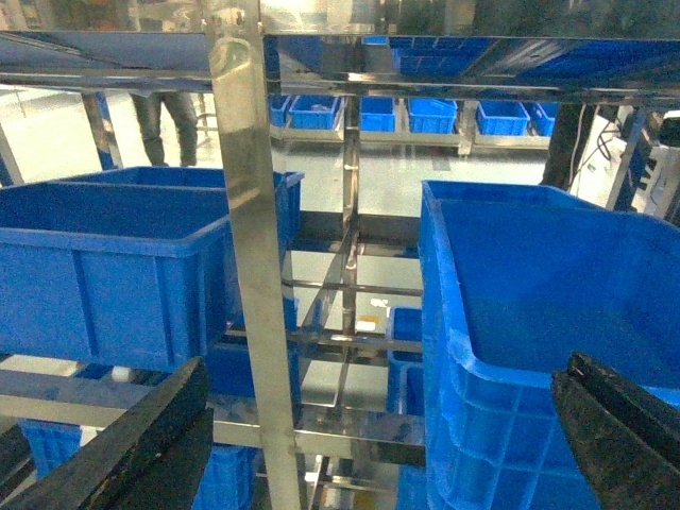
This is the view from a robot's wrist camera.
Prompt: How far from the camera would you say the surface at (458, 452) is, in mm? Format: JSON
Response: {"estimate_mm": 304}

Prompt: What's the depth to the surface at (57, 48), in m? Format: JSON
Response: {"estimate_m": 0.402}

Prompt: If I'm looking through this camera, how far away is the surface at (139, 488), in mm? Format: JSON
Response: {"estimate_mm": 72}

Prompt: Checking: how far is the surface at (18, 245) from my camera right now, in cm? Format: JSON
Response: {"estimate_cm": 47.8}

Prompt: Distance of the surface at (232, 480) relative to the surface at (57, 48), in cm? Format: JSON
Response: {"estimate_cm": 66.1}

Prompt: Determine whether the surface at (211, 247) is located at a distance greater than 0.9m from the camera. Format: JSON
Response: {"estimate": false}

